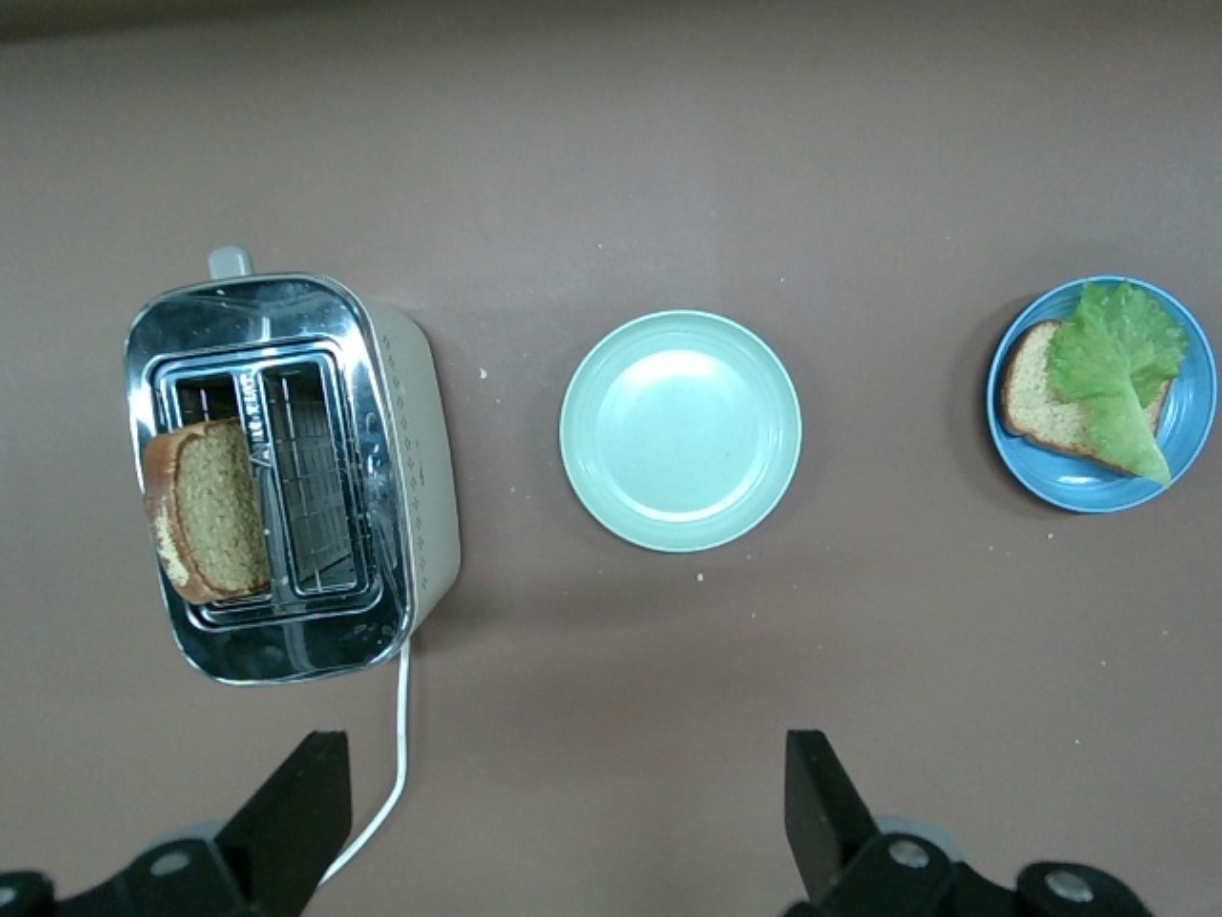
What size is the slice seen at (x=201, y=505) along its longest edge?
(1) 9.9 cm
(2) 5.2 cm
1
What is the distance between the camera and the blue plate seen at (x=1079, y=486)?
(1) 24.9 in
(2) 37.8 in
1
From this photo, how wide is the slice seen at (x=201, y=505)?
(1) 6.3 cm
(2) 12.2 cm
1
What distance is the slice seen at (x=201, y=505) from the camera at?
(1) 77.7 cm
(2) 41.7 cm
2
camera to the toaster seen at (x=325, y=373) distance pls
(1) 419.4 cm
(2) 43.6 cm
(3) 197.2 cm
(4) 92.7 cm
2
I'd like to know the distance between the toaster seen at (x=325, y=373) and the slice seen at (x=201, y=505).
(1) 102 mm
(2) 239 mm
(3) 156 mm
1
